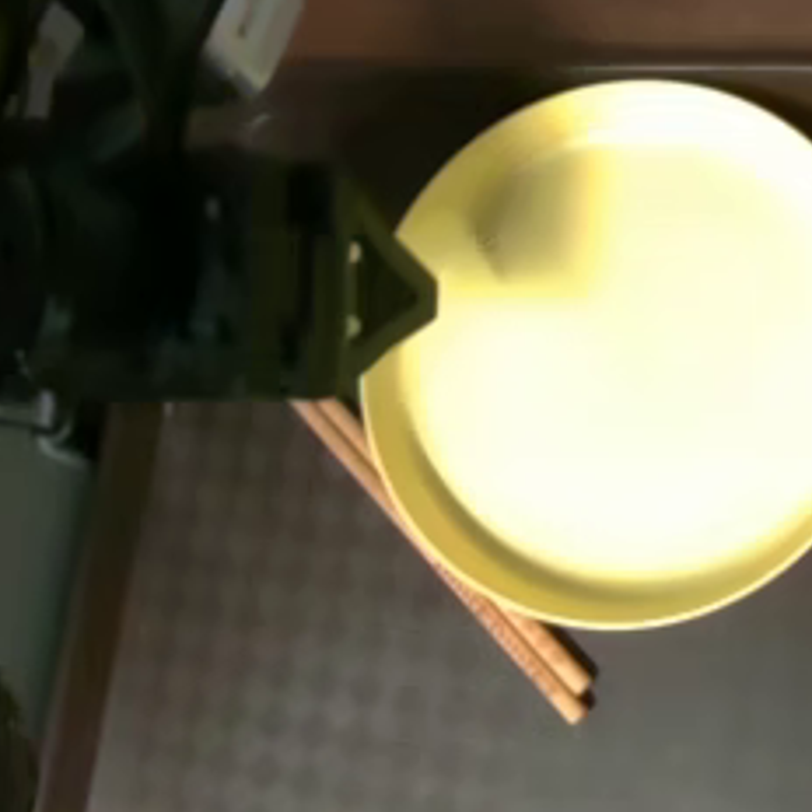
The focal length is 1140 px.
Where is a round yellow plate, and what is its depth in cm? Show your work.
Location: (607, 414)
Opposite edges: (575, 625), (658, 82)
Size in the image = sqrt((658 - 575)**2 + (625 - 82)**2) = 549 px
True size ~ 18.9 cm
Distance = focal length * true size / size in the image = 1140 * 18.9 / 549 = 39.2 cm
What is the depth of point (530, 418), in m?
0.403
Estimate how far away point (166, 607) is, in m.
0.433
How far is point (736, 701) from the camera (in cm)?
36.0
